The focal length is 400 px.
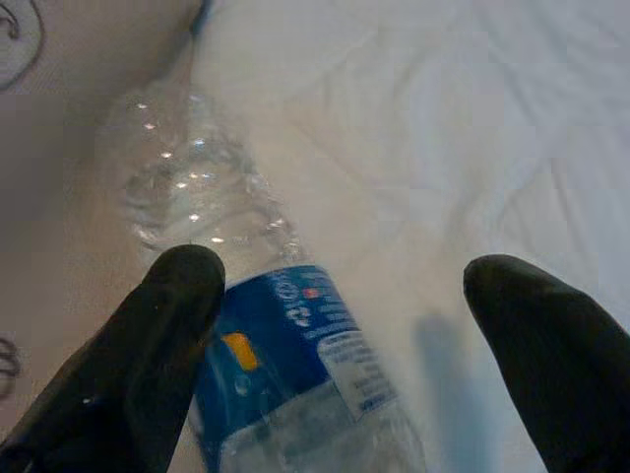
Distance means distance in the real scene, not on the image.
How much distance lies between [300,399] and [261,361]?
0.014 meters

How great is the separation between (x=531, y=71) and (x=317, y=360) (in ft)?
0.665

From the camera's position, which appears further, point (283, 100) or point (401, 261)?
point (283, 100)

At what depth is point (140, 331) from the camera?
0.065 metres

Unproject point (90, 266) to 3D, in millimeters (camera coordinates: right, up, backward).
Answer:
(-89, -11, -154)

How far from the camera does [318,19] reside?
255 millimetres

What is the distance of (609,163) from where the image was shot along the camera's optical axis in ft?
0.613

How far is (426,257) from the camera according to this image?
6.77 inches

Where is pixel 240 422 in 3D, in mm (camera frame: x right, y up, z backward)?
(-20, -47, -101)

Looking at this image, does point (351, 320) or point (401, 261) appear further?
point (401, 261)

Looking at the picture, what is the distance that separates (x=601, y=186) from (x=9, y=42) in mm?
250

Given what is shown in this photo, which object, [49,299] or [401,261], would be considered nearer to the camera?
[49,299]

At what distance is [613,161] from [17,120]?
252 millimetres

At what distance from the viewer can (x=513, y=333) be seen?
82 mm

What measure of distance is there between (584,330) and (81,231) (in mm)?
164

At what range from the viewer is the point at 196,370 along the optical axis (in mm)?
85

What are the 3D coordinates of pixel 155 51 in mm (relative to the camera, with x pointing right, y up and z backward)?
(-87, 98, -211)

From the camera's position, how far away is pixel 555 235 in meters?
0.172

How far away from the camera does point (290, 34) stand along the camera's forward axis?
250mm

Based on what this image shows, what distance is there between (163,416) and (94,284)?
10.4cm

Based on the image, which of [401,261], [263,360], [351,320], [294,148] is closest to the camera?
[263,360]

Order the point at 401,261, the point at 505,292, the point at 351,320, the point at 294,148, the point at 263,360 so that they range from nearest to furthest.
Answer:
the point at 505,292
the point at 263,360
the point at 351,320
the point at 401,261
the point at 294,148

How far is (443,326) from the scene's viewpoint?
6.21 inches
